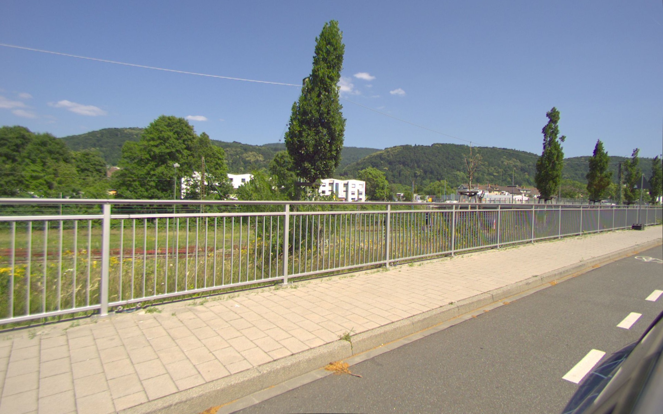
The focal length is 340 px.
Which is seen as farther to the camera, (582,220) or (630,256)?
(582,220)

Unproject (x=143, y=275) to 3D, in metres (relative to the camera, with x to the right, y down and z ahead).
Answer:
(-17.80, 6.70, 33.16)

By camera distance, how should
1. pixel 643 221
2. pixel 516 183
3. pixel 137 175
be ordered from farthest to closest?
pixel 137 175 → pixel 516 183 → pixel 643 221

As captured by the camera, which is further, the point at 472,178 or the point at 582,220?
the point at 582,220

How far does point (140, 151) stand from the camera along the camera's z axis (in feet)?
246

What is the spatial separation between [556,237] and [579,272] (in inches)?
269

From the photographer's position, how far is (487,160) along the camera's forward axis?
43.0 feet

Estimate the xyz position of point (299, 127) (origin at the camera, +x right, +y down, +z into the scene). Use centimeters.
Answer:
(-64, -167, 791)

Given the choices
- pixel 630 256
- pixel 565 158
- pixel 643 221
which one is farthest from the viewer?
pixel 643 221

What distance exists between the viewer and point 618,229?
56.0 ft

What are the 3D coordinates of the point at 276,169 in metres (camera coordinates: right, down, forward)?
(-1.28, -0.81, 8.69)

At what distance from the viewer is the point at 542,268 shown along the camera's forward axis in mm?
7245

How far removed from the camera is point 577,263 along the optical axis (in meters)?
7.97

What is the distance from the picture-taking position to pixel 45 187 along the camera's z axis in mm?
65173

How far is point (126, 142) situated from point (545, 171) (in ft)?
269

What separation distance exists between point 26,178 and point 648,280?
8651 centimetres

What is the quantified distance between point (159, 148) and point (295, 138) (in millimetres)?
76077

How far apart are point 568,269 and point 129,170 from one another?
82550 millimetres

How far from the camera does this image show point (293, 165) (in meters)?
8.14

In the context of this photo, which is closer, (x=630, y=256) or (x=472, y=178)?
(x=630, y=256)

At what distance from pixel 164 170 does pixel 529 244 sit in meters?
75.9

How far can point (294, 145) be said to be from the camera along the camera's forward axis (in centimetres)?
798

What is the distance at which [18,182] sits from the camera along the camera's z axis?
219 ft
